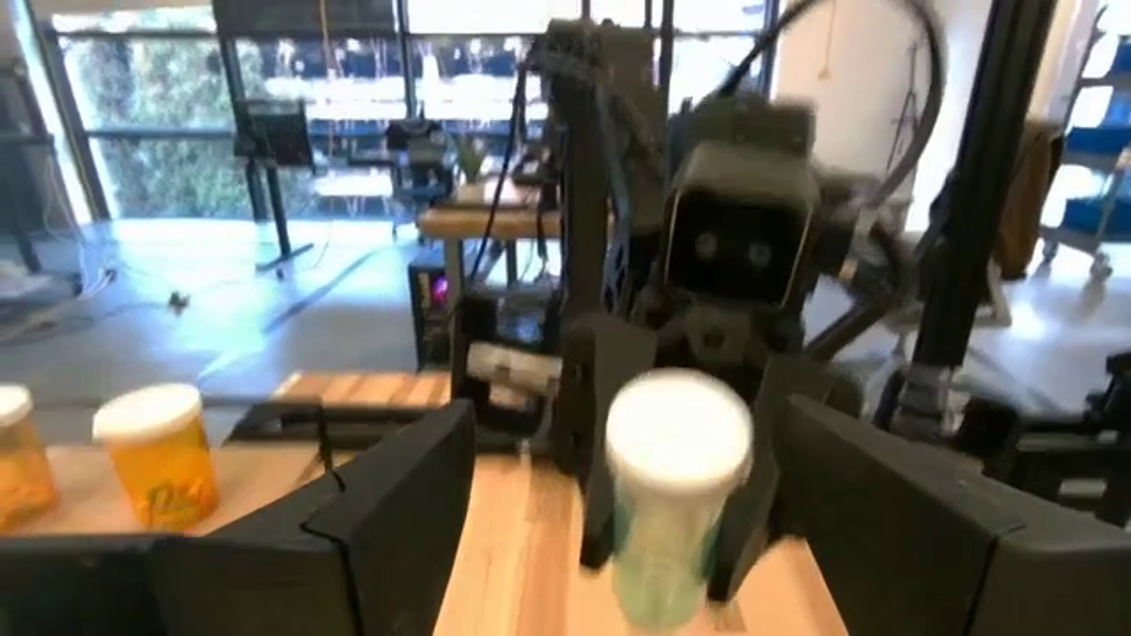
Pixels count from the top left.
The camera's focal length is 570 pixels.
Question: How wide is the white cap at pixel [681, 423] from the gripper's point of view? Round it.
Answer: ~3 cm

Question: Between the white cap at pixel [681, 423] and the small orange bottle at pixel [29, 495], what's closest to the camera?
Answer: The white cap

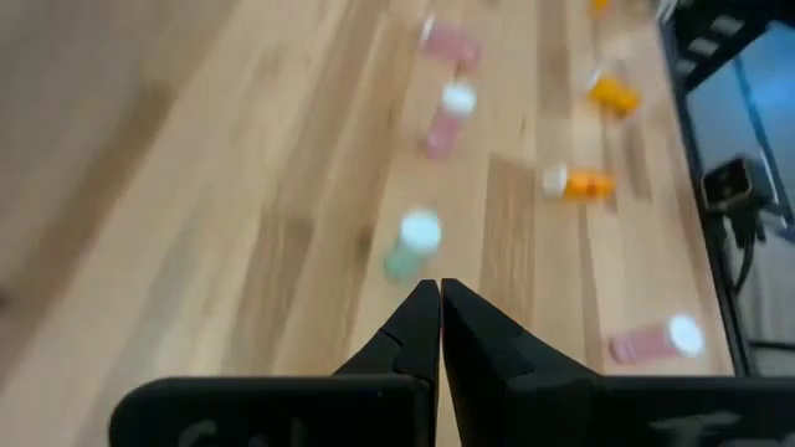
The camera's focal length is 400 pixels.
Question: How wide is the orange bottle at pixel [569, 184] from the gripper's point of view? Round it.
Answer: ~3 cm

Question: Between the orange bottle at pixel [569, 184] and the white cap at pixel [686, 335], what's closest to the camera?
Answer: The white cap

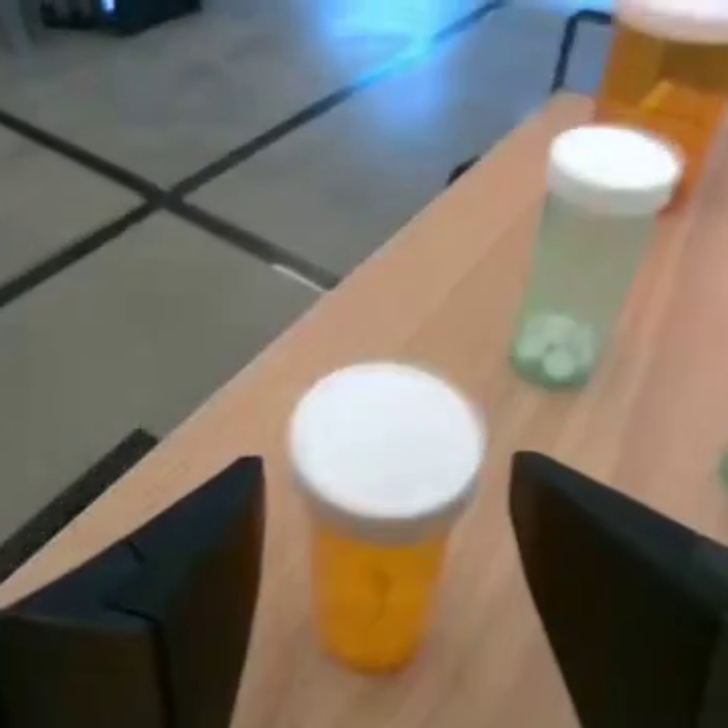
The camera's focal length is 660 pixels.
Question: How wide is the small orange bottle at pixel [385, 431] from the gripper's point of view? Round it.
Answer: ~2 cm

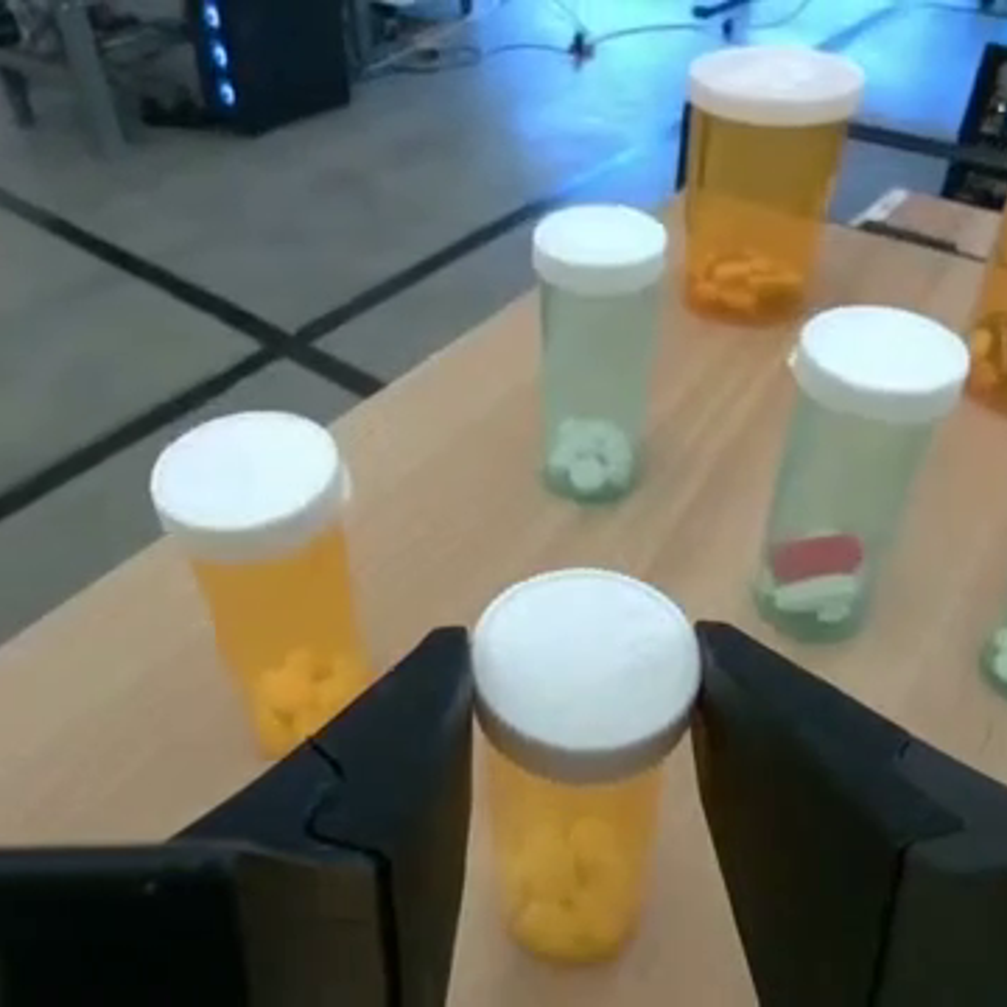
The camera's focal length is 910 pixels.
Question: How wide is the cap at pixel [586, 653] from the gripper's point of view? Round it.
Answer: ~2 cm

